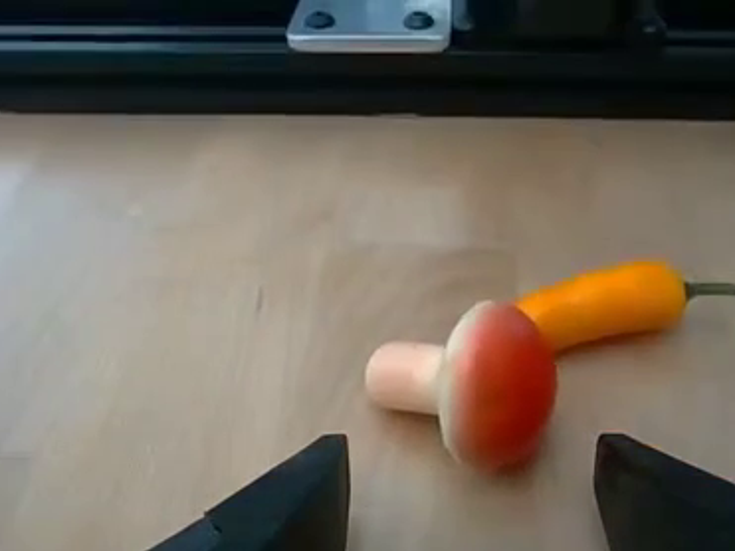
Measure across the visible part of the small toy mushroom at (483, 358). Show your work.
Actual size ≈ 2.4 cm
Endpoints: (440, 423), (517, 310)
Size in the image = √((517 - 440)² + (423 - 310)²) = 137 px
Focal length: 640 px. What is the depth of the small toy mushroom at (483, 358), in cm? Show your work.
Distance = focal length × actual size / size in the image = 640 × 2.4 / 137 = 11.2 cm
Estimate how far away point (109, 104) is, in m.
0.210
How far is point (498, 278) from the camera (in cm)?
15.2
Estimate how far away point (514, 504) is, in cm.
11.3
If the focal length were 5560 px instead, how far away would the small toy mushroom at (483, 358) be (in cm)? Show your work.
Distance = focal length × actual size / size in the image = 5560 × 2.4 / 137 = 97.4 cm
